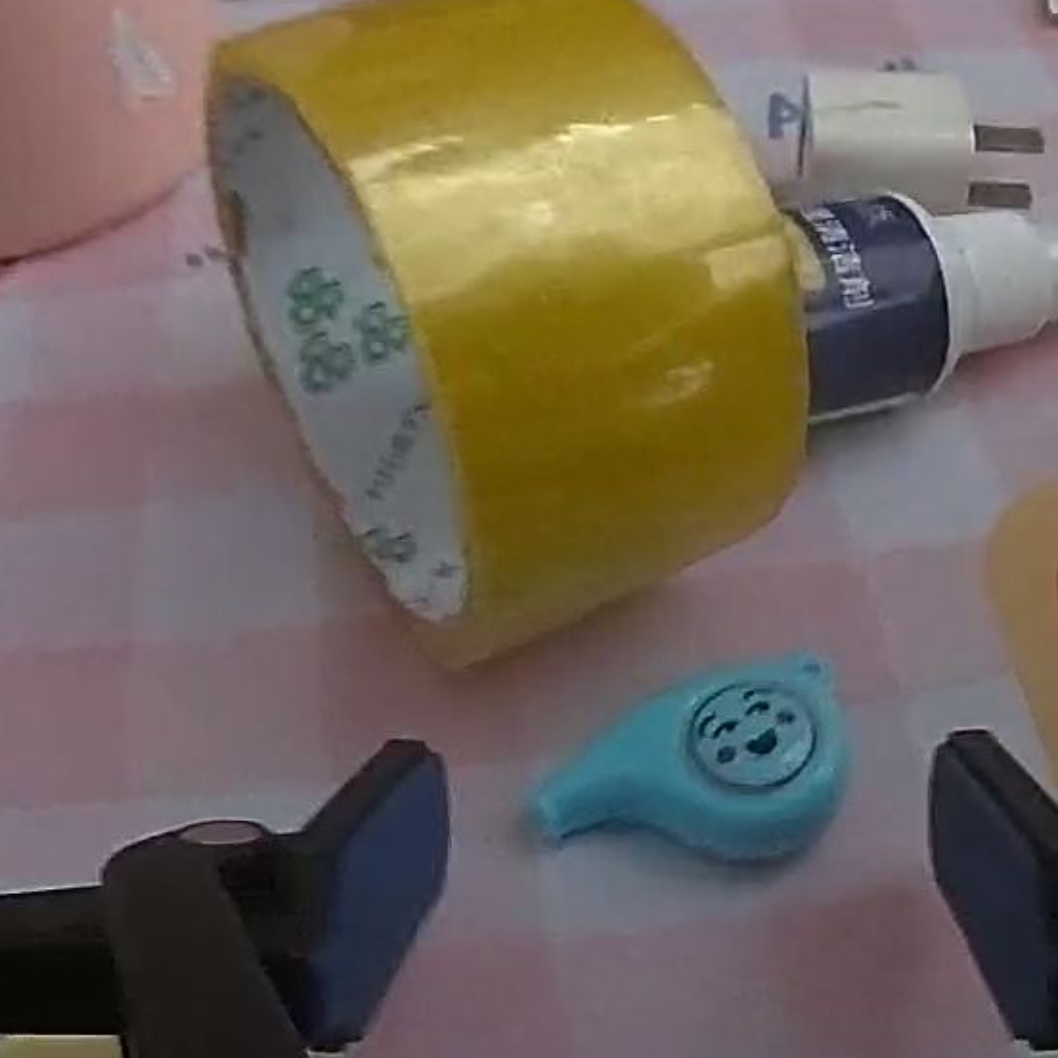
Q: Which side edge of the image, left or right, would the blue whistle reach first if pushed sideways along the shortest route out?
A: right
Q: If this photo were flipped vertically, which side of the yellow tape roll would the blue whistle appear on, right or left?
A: right
